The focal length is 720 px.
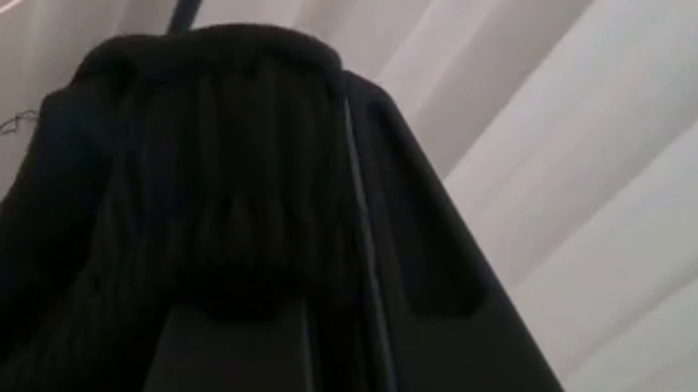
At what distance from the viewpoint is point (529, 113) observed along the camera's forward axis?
924mm

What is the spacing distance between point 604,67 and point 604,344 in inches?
21.46

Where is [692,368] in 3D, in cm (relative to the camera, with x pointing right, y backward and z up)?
(54.1, -125.1, -27.1)

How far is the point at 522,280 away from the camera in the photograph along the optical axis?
3.771ft

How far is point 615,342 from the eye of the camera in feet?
4.030

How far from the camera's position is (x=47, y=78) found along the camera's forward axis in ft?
3.184

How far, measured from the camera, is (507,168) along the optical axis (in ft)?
3.266

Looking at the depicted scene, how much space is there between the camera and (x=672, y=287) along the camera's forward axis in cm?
112.0

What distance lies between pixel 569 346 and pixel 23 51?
38.07 inches

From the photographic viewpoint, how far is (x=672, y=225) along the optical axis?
1032 mm

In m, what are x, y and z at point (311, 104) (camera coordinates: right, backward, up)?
(-0.005, -0.098, 0.013)

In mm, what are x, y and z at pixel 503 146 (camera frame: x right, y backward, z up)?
(197, -967, 66)

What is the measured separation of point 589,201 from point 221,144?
984mm

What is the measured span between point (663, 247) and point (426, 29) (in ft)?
1.557

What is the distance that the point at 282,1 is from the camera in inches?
34.64

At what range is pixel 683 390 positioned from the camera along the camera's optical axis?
1291 mm
